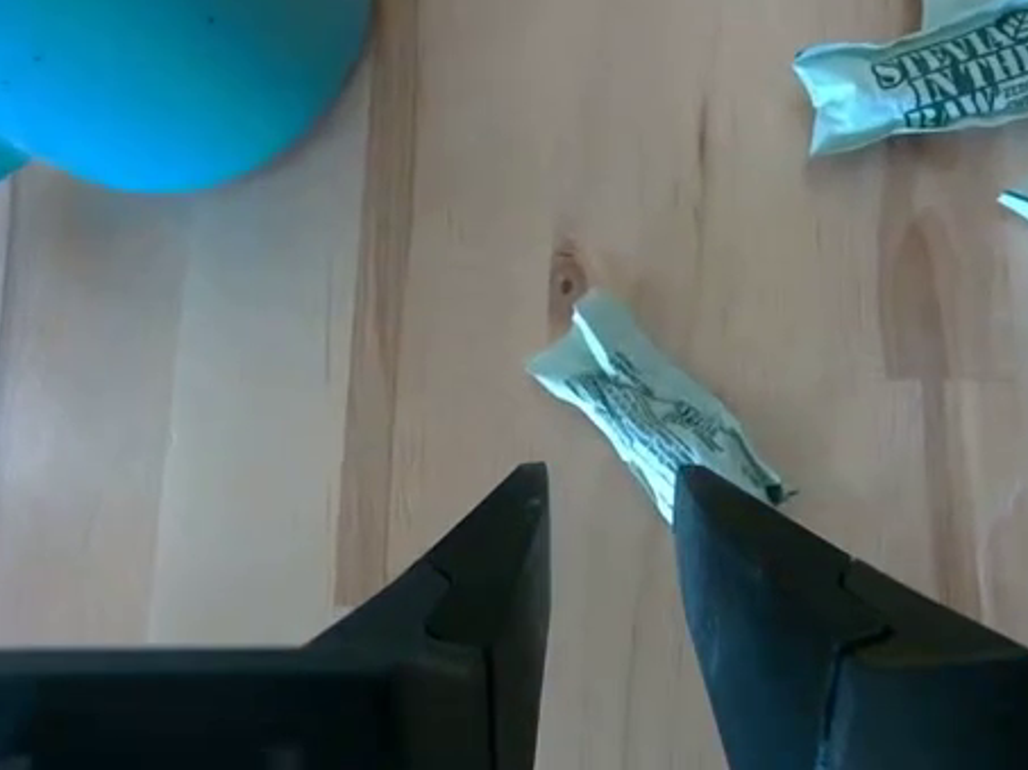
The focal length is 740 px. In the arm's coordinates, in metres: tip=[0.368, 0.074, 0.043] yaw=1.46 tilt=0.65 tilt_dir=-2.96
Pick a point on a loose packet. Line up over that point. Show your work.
Loose packet: at (659, 416)
Spot straight below the gripper: (638, 512)
Gap right in the image: about 0.005 m
Gap up in the image: about 0.017 m
Image right, in the arm's axes = (cos(yaw), sin(yaw)) = (cos(1.46), sin(1.46)) = (0.111, 0.994)
Image up, in the arm's axes = (-sin(yaw), cos(yaw)) = (-0.994, 0.111)
Move = gap right * image right + gap up * image up = 0.005 * (0.111, 0.994) + 0.017 * (-0.994, 0.111) = (-0.016, 0.007) m
Target = tip + move = (0.368, 0.074) + (-0.016, 0.007) = (0.352, 0.081) m
Distance to move = sqrt((-0.016)^2 + 0.007^2) = 0.017 m
Lined up already (within 0.02 m)? 0.017 < 0.02, so yes
